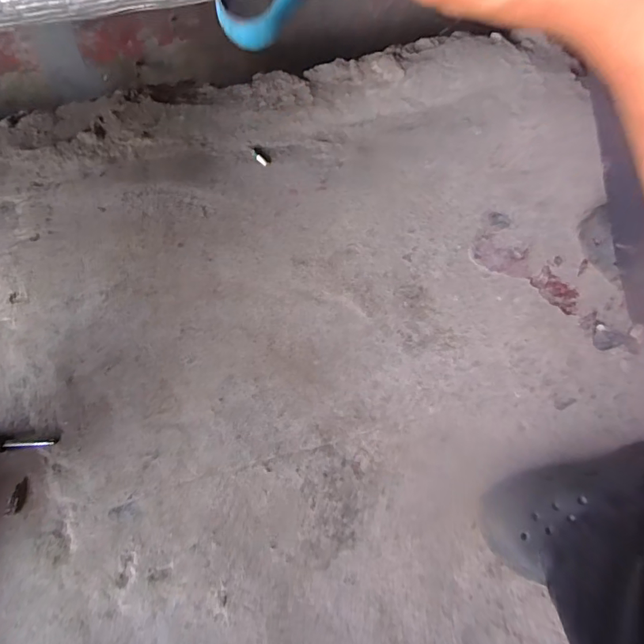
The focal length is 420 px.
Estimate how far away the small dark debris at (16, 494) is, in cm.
50.7
